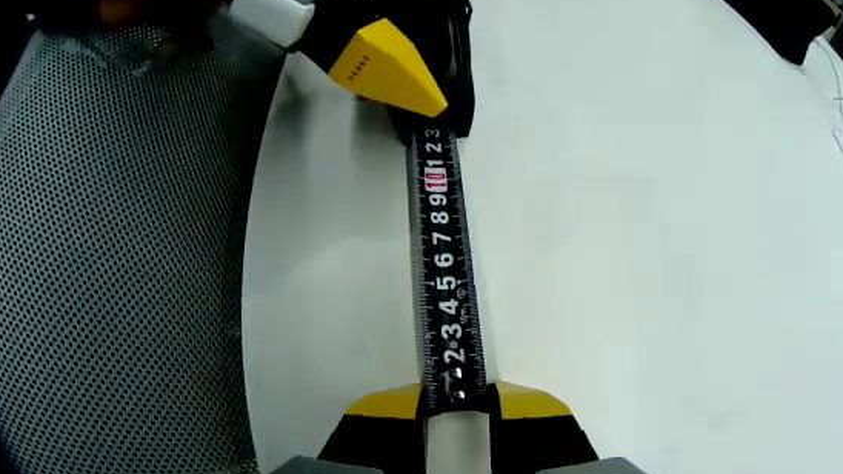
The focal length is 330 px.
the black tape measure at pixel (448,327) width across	2 cm.
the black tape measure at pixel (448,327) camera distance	12 cm.
